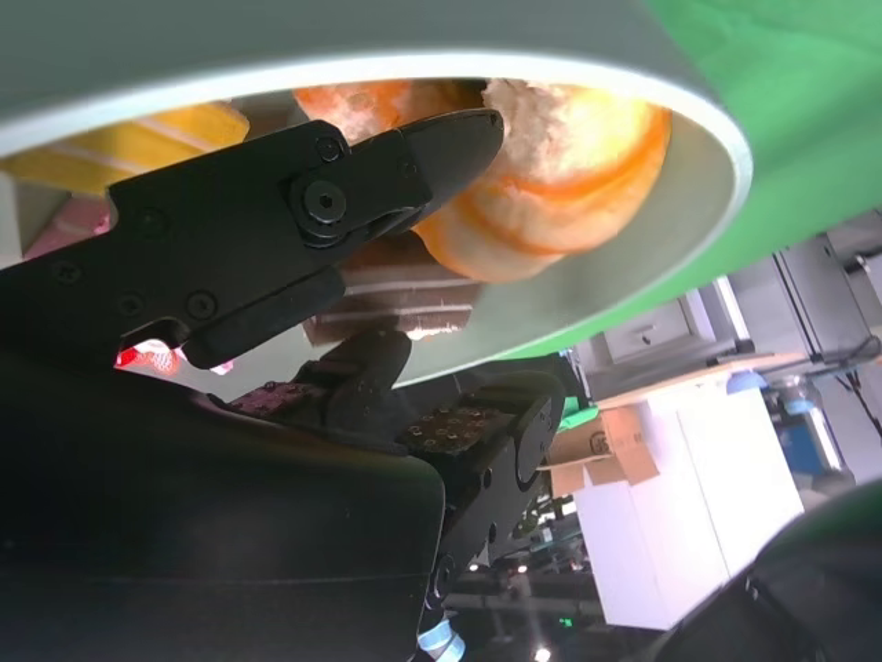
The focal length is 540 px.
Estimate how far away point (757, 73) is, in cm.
24.1
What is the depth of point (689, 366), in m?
2.133
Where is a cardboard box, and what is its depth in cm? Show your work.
Location: (608, 448)
Endpoints: (549, 471), (644, 439)
Apparent size = sqrt((644 - 549)^2 + (471 - 439)^2) = 100 px
Actual size ≈ 48.0 cm
Distance from the camera = focal length * actual size / apparent size = 540 * 48.0 / 100 = 259.2 cm
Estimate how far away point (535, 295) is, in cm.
20.5
